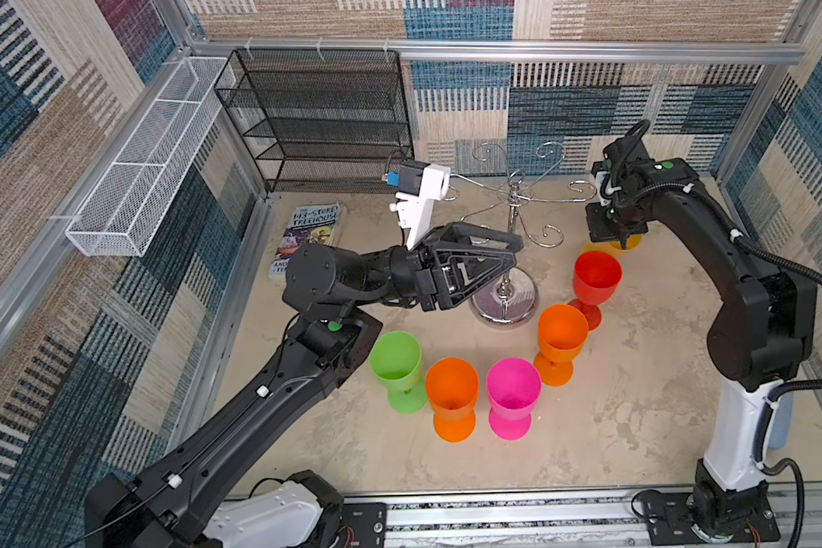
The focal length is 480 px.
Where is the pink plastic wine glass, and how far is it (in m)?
(512, 390), 0.797 m
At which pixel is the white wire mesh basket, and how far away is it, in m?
(114, 218), 0.711 m
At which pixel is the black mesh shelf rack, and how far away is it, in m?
(338, 120), 1.124 m
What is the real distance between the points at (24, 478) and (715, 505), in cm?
90.6
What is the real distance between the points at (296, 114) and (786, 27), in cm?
106.0
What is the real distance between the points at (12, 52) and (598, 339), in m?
0.999
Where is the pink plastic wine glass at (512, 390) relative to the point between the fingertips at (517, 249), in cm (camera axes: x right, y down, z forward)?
1.9, 24.9, 30.0
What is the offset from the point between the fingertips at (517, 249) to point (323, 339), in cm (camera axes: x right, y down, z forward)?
-20.5, 9.7, 1.6
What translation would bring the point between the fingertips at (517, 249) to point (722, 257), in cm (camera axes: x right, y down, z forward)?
24.8, 1.3, 6.9
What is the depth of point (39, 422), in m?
0.626
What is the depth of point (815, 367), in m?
0.955
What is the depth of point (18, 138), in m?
0.602
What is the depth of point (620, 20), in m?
0.955
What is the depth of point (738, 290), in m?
0.519
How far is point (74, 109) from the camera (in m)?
0.689
